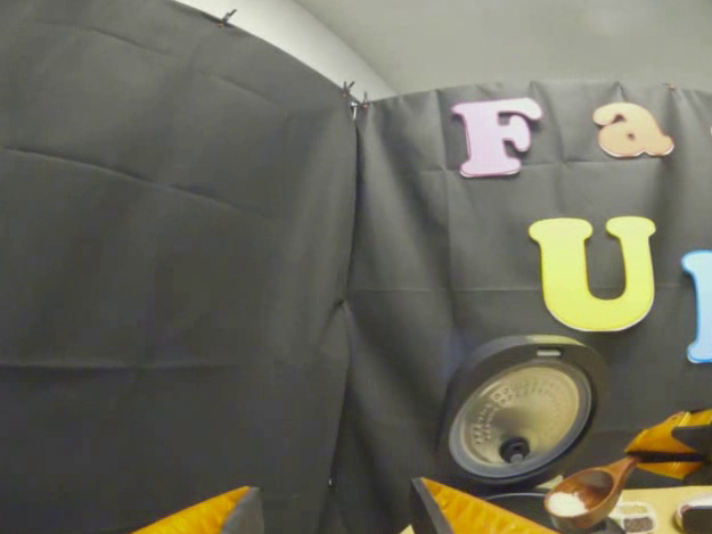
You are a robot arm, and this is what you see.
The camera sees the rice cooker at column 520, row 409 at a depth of 44 centimeters.
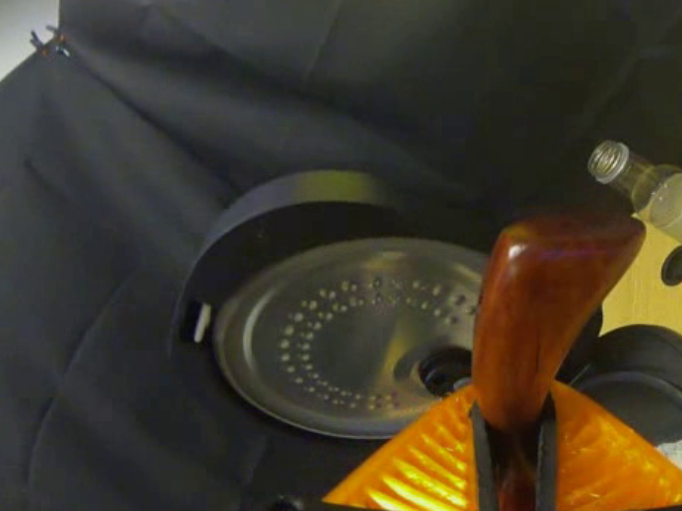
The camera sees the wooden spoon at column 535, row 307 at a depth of 8 centimeters.
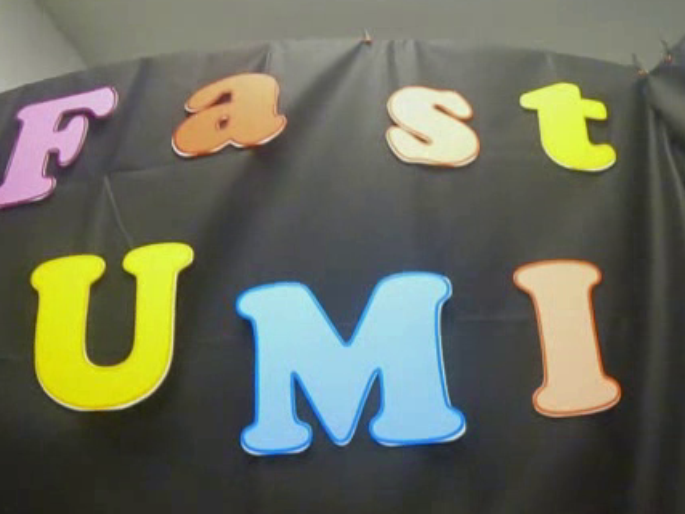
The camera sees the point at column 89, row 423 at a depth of 79 centimeters.
